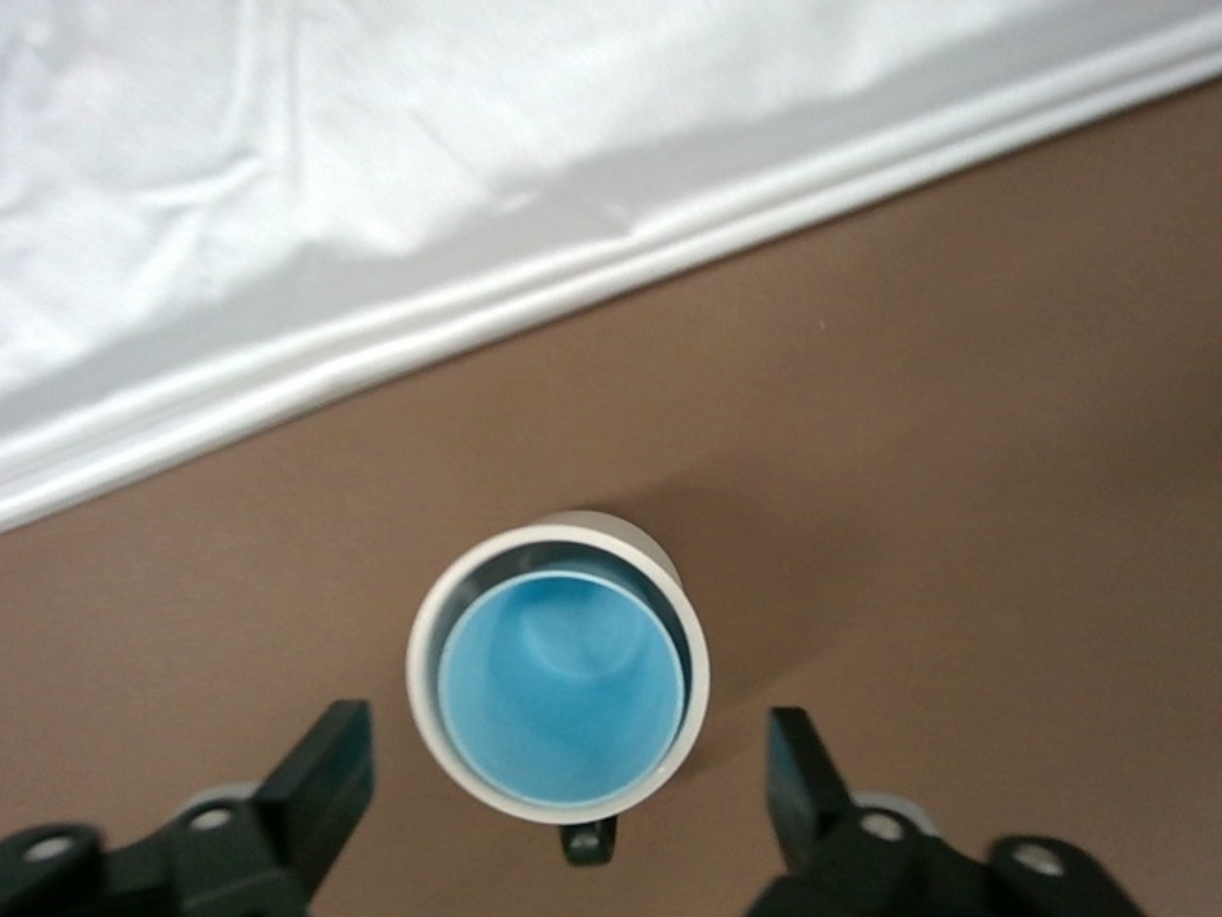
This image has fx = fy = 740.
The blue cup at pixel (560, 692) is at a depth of 28.0 centimetres.
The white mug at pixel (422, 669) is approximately 9.3 centimetres in width.
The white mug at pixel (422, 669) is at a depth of 22.9 centimetres.
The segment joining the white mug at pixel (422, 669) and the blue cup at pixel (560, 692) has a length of 6.8 centimetres.
